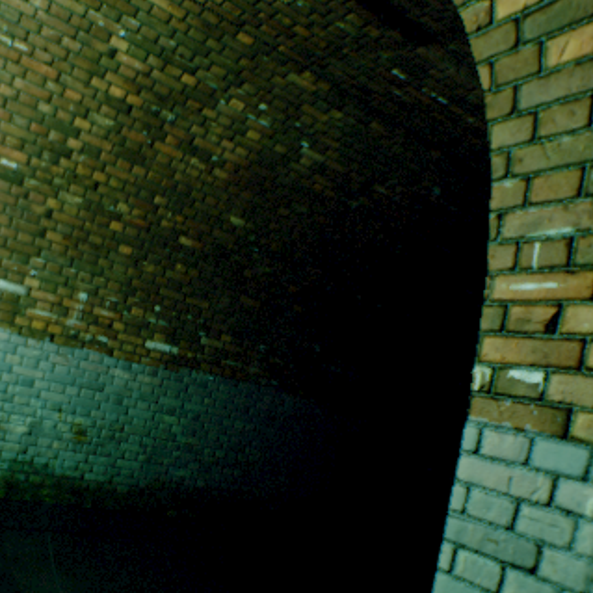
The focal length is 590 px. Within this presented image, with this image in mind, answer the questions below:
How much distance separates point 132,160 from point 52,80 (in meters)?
0.94

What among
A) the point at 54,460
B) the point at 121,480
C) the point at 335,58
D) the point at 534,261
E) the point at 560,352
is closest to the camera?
the point at 560,352

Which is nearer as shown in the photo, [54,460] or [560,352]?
[560,352]

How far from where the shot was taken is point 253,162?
5911 mm

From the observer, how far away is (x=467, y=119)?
5.32m

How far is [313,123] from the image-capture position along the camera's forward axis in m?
5.69

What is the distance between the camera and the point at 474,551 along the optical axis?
175 centimetres

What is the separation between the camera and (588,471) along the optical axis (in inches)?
63.2

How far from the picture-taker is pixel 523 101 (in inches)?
79.2

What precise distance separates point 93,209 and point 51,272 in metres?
0.71

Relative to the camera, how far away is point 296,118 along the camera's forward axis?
221 inches

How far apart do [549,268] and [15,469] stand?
5036 mm

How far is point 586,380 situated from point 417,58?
11.4 feet

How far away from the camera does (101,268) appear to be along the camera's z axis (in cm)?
569

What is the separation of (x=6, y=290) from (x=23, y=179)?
3.26ft

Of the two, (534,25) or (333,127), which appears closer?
(534,25)

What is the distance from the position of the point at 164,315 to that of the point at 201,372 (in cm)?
79

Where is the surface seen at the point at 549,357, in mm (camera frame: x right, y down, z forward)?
(674, 189, 1773)

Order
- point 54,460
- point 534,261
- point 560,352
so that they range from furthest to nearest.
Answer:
point 54,460 > point 534,261 > point 560,352

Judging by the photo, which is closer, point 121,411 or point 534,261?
point 534,261

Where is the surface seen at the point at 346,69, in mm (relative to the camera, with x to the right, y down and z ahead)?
(308, -1622, 4897)

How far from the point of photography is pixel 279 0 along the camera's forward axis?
4.25 metres

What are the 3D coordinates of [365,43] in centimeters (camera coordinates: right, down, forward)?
(41, -167, 456)
